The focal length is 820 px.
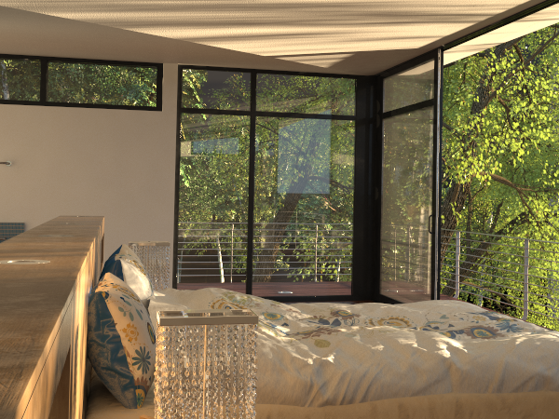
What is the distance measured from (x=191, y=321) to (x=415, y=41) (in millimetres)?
5031

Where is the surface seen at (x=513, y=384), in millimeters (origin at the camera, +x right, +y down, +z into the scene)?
(845, 631, 2950)

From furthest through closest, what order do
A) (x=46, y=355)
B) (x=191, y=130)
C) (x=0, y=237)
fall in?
1. (x=191, y=130)
2. (x=0, y=237)
3. (x=46, y=355)

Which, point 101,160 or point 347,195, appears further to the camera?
point 347,195

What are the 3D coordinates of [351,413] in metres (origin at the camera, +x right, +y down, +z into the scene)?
(0.25, 0.69, 2.81)

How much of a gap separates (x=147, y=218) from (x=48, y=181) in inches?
40.1

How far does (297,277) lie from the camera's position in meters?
8.94

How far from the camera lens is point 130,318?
2789mm

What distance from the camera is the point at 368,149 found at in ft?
29.7

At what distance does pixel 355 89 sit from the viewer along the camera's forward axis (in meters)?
9.01

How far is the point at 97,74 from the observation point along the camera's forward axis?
334 inches

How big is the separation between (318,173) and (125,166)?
203 centimetres

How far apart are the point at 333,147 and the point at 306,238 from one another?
1035 millimetres

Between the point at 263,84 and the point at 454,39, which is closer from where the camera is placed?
the point at 454,39

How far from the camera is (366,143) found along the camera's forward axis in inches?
356

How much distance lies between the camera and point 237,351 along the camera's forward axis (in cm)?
209

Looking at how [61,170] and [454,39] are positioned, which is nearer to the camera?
[454,39]

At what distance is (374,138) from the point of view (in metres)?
9.06

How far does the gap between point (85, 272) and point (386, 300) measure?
6446 mm

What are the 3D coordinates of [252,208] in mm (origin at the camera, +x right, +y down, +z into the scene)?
(-277, -19, 8824)

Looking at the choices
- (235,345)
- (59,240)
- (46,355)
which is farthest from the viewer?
(59,240)

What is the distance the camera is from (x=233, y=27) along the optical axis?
496cm

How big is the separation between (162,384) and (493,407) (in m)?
1.38
